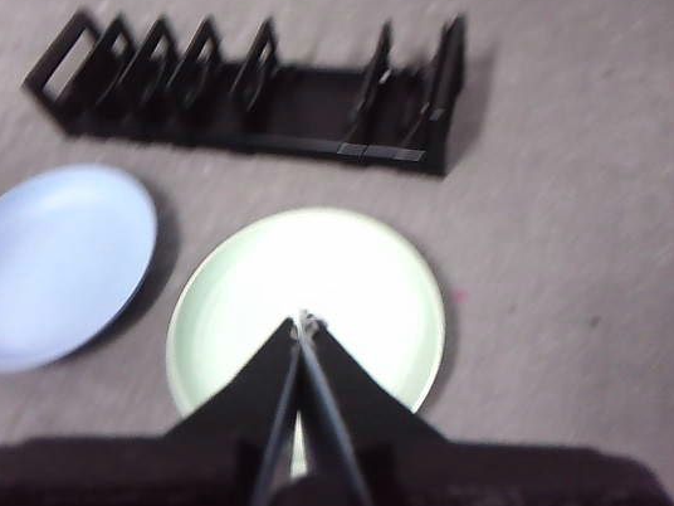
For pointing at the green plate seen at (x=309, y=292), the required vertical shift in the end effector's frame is down.
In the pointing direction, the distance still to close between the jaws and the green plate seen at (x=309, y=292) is 28 cm.
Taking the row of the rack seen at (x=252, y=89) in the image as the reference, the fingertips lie below it.
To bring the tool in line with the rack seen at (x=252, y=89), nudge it left.
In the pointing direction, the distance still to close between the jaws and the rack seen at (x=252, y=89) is 45 cm.
